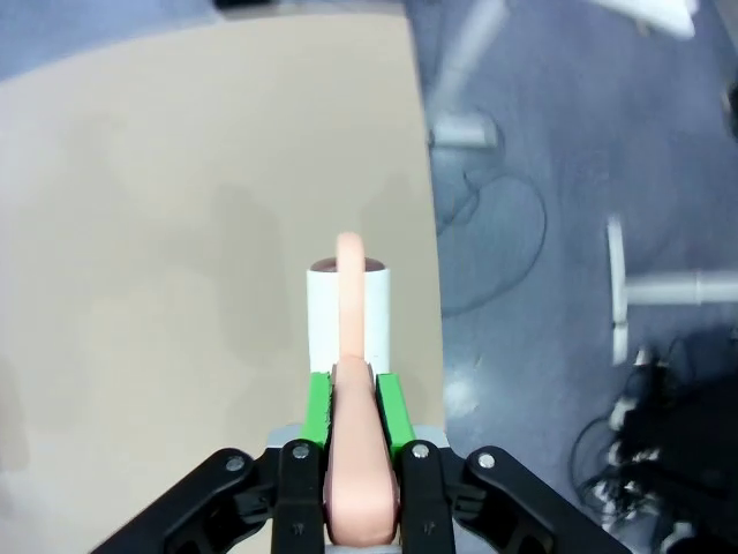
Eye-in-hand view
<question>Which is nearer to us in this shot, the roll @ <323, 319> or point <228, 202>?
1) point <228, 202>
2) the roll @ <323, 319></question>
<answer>2)</answer>
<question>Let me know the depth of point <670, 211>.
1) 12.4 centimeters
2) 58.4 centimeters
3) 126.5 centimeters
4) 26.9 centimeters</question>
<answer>3)</answer>
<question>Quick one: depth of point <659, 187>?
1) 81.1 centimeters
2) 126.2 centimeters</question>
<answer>2)</answer>
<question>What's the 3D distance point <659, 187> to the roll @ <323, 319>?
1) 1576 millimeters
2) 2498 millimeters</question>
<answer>1)</answer>
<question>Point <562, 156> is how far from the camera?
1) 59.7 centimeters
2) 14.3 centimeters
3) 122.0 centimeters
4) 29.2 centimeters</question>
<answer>3)</answer>
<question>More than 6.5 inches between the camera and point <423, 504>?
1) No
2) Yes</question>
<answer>1)</answer>
